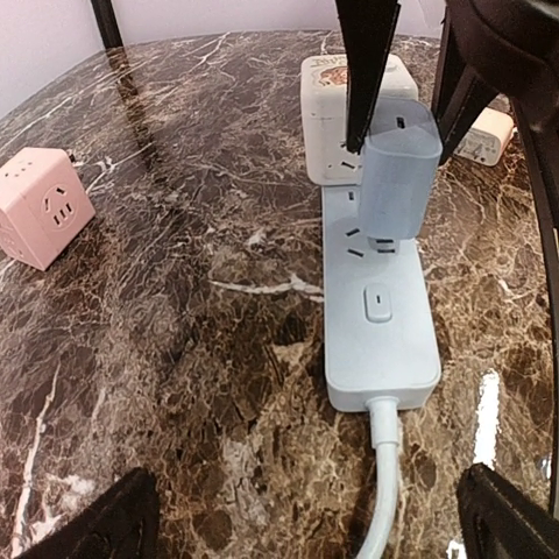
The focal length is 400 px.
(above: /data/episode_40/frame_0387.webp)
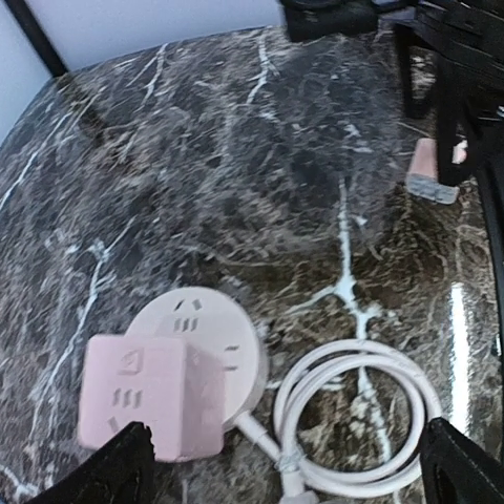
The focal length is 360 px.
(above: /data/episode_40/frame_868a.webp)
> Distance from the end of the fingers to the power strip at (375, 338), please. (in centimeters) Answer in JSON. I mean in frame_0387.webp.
{"answer_cm": 7.1}
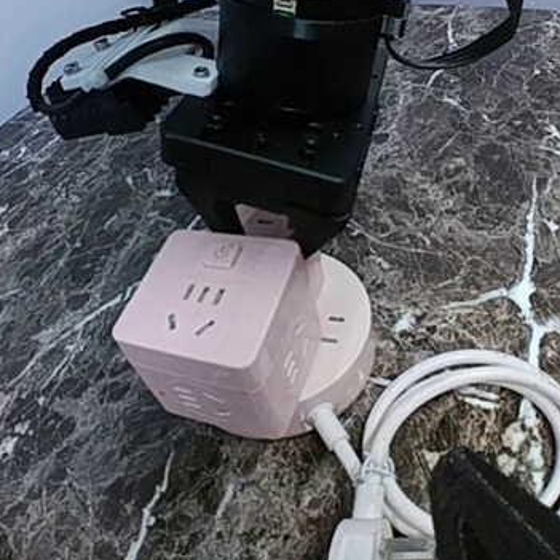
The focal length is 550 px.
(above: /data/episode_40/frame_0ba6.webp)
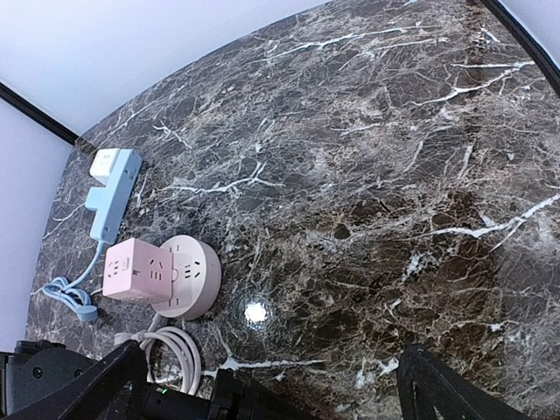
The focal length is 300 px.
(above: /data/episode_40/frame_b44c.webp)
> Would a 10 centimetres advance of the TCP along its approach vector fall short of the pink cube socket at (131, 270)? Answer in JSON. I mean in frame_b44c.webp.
{"answer": true}
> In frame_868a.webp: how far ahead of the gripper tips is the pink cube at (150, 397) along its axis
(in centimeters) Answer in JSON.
{"answer_cm": 4.6}
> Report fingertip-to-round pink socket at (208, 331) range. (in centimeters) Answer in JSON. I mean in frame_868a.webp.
{"answer_cm": 14.1}
